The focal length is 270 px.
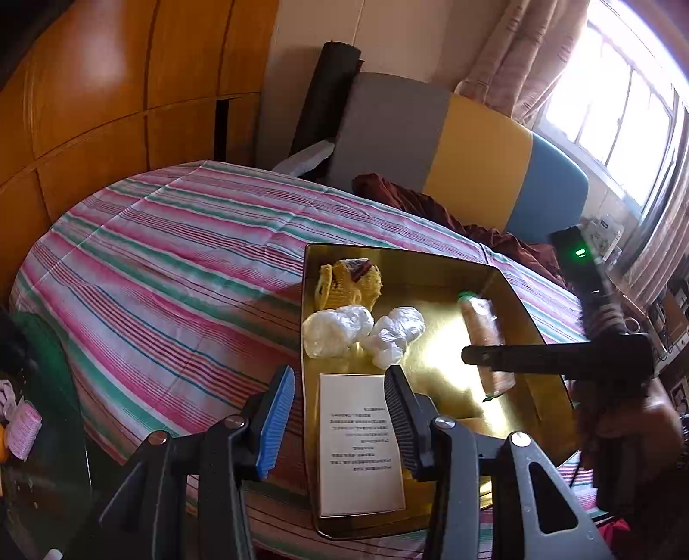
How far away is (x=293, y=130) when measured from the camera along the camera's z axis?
1.130 meters

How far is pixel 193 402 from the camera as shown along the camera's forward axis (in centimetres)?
18.8

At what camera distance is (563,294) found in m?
0.460

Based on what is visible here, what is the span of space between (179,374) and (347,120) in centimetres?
101.1

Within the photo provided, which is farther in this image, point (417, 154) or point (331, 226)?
point (417, 154)

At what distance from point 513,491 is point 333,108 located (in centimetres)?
117.3

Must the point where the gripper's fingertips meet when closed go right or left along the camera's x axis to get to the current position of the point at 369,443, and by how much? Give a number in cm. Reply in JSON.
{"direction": "right", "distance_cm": 1.9}

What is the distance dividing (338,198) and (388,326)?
345mm

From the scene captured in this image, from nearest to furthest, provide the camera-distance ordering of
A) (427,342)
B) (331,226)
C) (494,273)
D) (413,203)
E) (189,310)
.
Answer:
(189,310) < (427,342) < (494,273) < (331,226) < (413,203)

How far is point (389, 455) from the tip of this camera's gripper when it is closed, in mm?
67

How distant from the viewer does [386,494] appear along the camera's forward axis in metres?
0.120

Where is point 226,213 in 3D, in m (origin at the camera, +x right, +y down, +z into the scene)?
(-0.187, -0.146, 0.398)

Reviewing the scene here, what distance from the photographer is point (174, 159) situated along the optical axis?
70.5 cm

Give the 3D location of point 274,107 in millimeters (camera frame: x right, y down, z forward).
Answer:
(-331, -988, 1063)

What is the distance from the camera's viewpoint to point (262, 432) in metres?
0.073

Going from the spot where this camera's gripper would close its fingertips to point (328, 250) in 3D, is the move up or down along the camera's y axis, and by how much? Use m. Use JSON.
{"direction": "up", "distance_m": 0.091}

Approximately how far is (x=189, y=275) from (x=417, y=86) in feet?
3.338

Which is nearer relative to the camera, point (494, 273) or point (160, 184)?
point (494, 273)

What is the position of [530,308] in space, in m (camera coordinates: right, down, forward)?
(0.337, 0.013, 0.375)

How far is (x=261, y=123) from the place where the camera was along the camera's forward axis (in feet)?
3.698

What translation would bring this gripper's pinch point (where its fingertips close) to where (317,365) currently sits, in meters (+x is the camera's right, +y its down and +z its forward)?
(-0.020, 0.025, 0.107)

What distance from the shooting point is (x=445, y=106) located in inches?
28.96

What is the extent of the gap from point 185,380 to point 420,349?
9.32 inches

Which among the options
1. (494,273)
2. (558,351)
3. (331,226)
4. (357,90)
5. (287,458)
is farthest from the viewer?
(357,90)

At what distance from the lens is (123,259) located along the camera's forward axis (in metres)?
0.282

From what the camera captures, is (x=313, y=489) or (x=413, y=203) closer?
(x=313, y=489)

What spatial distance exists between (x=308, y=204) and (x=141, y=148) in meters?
0.623
